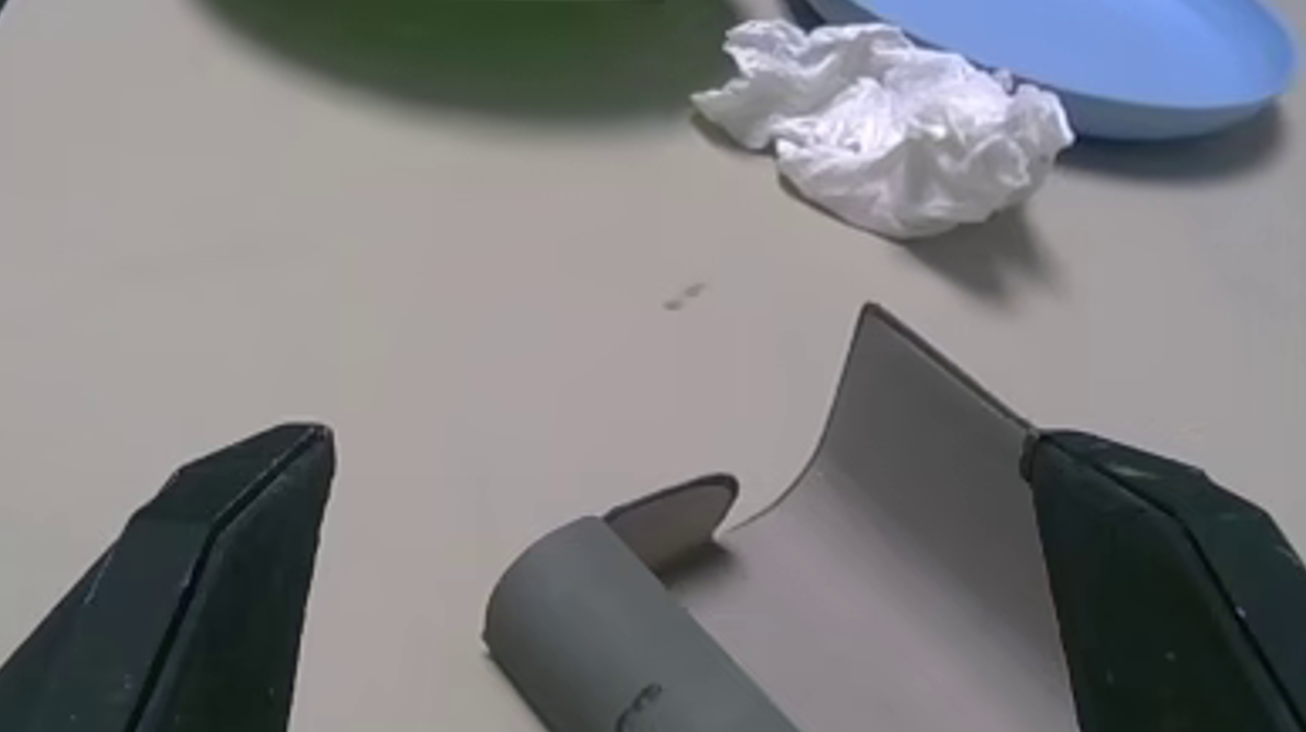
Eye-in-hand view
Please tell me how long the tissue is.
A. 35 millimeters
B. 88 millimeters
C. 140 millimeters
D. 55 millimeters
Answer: B
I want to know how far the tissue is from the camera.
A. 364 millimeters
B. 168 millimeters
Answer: A
